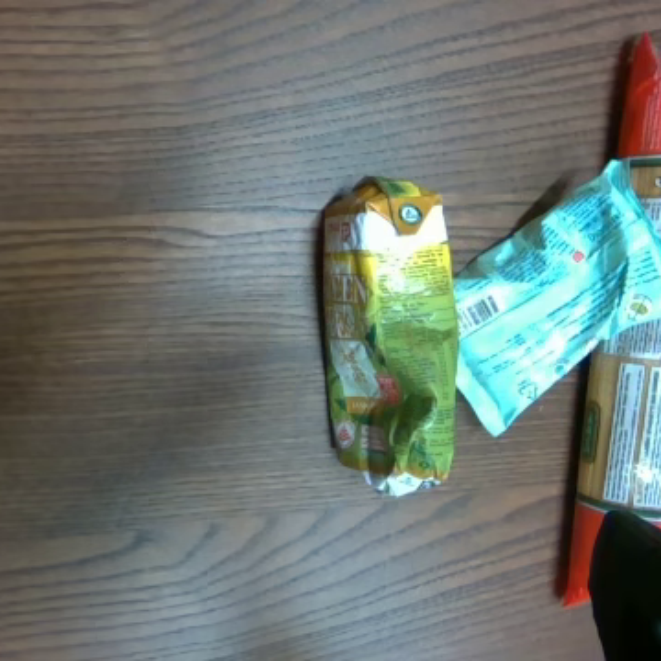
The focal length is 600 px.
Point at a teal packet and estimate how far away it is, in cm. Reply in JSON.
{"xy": [573, 281], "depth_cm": 29.1}
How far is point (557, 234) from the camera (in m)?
0.293
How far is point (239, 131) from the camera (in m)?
0.291
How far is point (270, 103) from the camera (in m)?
0.292
